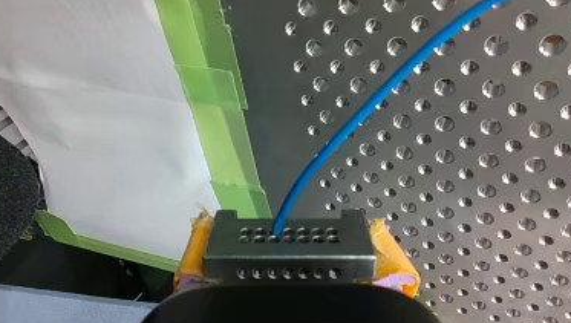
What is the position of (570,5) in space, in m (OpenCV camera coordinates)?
(0.103, -0.057, 0.170)

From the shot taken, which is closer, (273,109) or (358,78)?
(358,78)

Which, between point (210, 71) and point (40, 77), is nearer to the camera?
point (210, 71)

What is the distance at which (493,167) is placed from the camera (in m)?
0.228

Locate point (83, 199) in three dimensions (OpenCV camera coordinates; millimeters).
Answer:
(-202, 38, 459)

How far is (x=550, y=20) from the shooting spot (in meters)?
0.176

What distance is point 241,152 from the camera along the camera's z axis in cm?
29.9

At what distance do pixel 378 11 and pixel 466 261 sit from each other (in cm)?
16.1

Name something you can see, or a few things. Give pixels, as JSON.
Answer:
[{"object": "cable", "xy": [368, 112]}]

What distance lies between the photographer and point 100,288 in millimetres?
834

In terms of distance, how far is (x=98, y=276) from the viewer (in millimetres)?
832

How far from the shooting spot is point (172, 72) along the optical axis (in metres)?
0.279

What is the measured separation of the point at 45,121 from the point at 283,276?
37.3 centimetres

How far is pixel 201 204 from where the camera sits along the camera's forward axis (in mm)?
359

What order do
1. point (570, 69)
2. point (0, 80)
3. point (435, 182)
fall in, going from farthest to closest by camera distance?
1. point (0, 80)
2. point (435, 182)
3. point (570, 69)

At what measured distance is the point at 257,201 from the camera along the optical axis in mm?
325

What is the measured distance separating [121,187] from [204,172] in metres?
0.114

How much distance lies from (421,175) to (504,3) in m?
0.098
